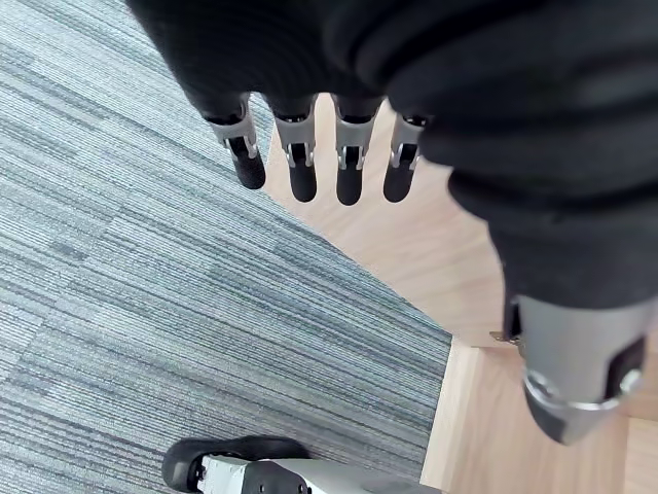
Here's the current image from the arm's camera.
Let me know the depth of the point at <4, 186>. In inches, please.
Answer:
~16.7 inches
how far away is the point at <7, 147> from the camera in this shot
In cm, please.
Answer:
~43.5 centimeters
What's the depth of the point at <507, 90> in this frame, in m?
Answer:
~0.038 meters
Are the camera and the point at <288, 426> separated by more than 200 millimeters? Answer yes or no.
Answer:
Yes
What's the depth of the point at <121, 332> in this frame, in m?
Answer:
~0.427 meters
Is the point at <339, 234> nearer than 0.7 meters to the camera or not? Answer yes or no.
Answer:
Yes
